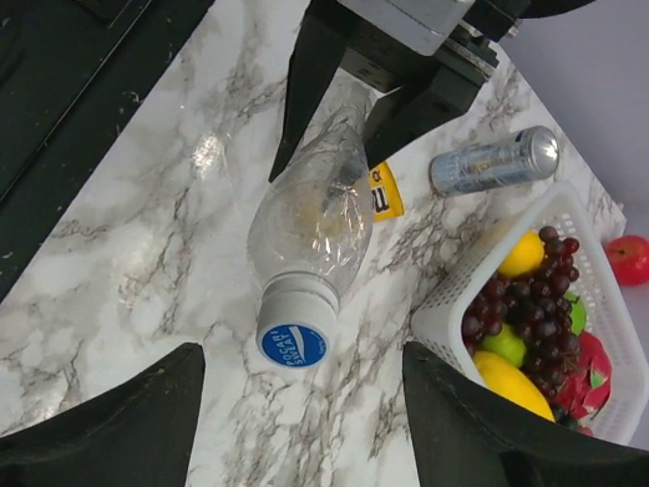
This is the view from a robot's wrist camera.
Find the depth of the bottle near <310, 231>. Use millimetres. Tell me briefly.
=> The camera sees the bottle near <310, 231> at a depth of 203 mm.
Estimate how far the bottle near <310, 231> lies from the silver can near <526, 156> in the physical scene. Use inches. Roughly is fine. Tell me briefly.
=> The 3D distance between the silver can near <526, 156> and the bottle near <310, 231> comes to 14 in.
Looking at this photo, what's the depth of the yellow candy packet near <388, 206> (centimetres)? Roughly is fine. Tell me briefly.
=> The range from the camera to the yellow candy packet near <388, 206> is 52 cm.
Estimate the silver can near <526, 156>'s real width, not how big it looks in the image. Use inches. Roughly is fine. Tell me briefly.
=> The real-world width of the silver can near <526, 156> is close to 2 in.
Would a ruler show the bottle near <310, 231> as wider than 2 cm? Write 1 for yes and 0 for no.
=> 1
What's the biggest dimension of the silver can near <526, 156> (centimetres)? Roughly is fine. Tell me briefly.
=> The estimated length of the silver can near <526, 156> is 14 cm.
